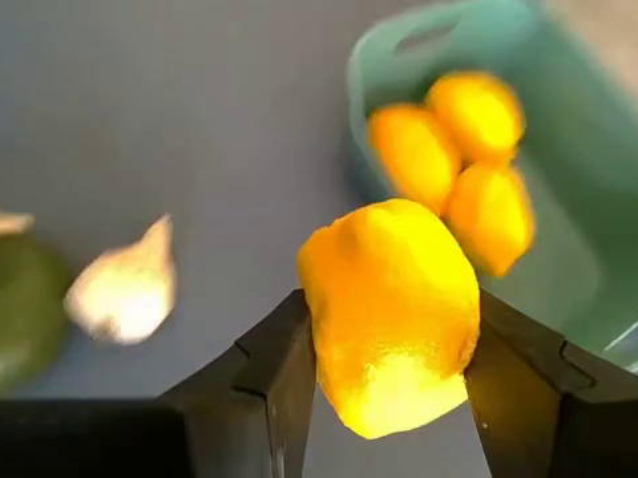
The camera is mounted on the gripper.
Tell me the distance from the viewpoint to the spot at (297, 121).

It's 28.2 centimetres away.

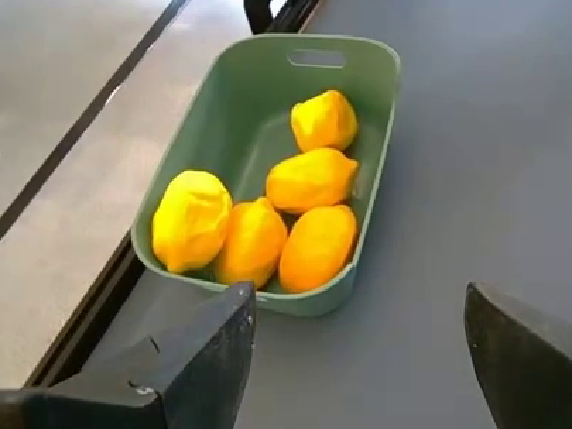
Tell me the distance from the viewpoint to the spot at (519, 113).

It's 36.0 centimetres away.

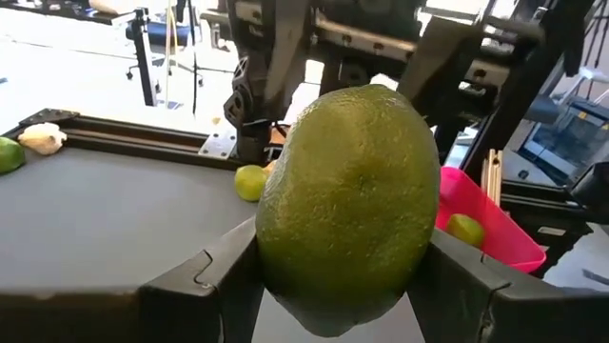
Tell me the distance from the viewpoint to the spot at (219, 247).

It's 7.7 centimetres away.

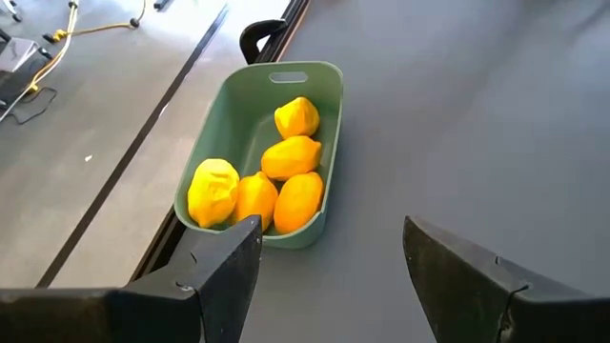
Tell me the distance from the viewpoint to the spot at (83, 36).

It's 249.8 centimetres away.

